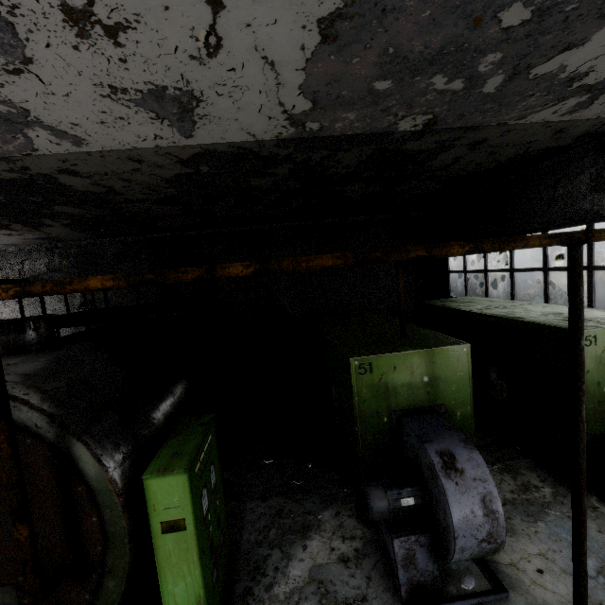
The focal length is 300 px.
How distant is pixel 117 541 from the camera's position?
3.22 meters

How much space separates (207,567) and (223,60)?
5859 mm

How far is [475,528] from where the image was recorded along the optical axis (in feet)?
11.8

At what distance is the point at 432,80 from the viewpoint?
13.9ft

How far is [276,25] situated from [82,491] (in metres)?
5.12

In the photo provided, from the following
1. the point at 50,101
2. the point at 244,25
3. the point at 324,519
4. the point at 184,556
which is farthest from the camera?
the point at 324,519

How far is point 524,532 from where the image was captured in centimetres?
480

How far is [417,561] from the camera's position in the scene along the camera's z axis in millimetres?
4051

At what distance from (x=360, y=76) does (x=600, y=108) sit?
199 inches

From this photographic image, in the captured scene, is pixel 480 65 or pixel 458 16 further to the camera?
pixel 480 65

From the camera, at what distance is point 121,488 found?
10.5 feet

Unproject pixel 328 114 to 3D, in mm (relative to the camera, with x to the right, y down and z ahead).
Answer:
(418, -3017, 4863)

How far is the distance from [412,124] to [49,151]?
6.36 m

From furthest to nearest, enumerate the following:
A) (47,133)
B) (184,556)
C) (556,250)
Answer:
1. (556,250)
2. (47,133)
3. (184,556)

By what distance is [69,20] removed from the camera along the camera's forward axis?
275 centimetres

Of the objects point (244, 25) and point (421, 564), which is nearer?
point (244, 25)

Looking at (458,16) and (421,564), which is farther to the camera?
(421,564)

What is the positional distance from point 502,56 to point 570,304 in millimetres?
3266

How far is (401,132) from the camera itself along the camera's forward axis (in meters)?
5.79

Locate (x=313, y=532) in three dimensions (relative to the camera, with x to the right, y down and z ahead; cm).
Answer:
(19, 395, 519)

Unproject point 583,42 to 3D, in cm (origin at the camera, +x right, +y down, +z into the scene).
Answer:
(347, -322, 373)

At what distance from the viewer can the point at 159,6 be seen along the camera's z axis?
2701mm

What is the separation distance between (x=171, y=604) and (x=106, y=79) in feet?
19.8
